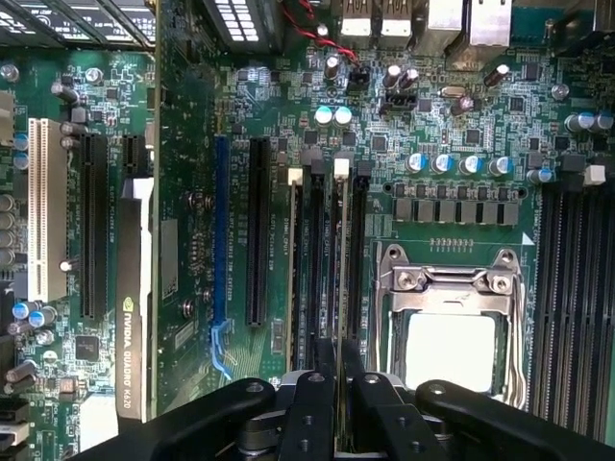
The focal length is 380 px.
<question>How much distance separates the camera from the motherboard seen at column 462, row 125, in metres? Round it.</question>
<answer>0.18 metres</answer>
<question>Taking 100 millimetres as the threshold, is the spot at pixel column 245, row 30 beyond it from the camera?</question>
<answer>Yes</answer>
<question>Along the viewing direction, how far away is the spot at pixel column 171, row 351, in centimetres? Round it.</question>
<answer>13 centimetres</answer>
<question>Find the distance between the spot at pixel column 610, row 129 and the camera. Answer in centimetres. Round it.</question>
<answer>18 centimetres</answer>
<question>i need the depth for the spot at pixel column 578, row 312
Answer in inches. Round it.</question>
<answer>7 inches</answer>
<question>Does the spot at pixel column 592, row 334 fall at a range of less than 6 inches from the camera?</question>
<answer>No</answer>
